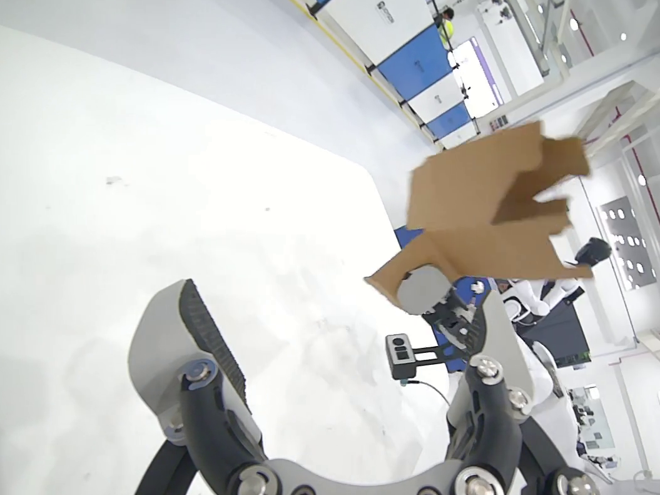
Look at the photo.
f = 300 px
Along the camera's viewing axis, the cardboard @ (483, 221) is 25.4 cm out.
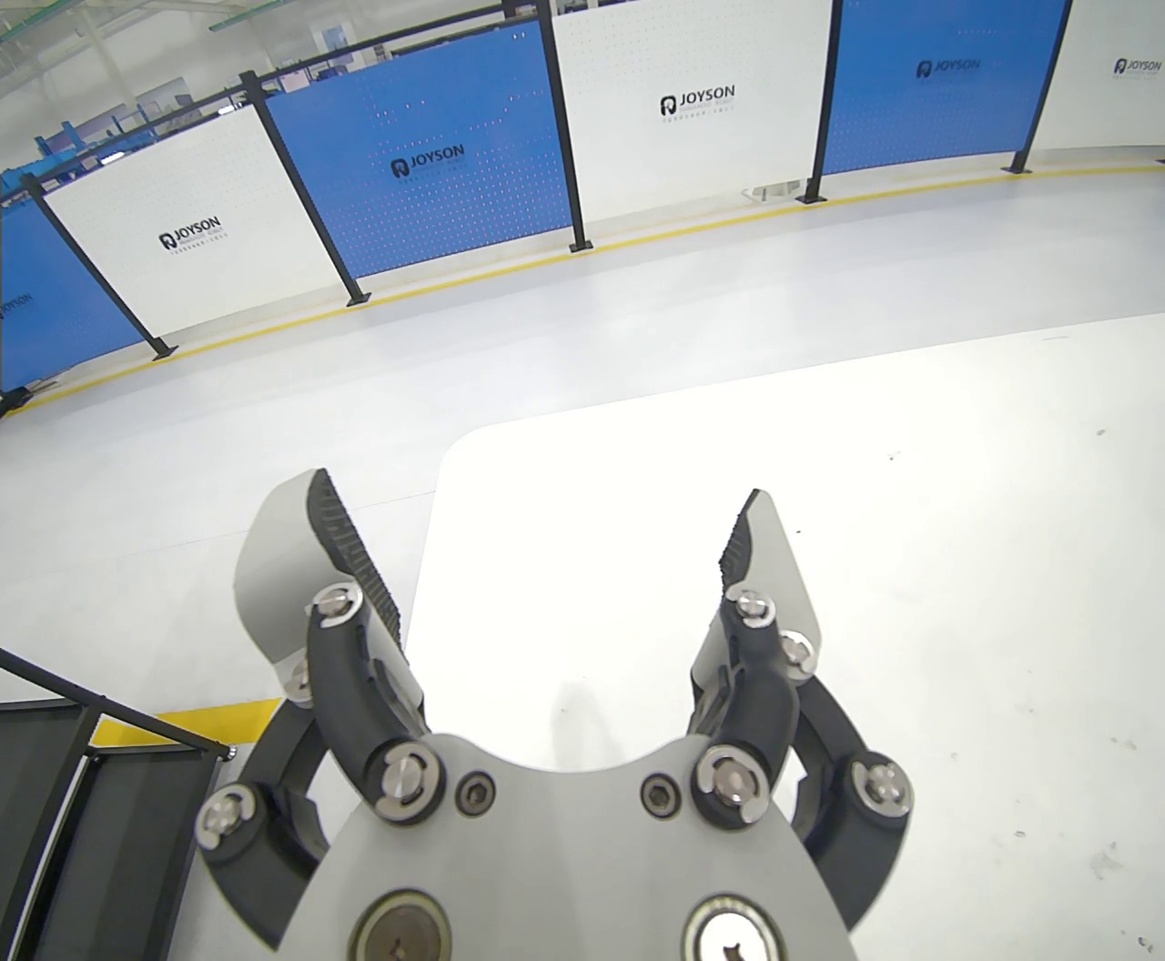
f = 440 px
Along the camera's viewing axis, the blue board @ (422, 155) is 208.2 cm out.
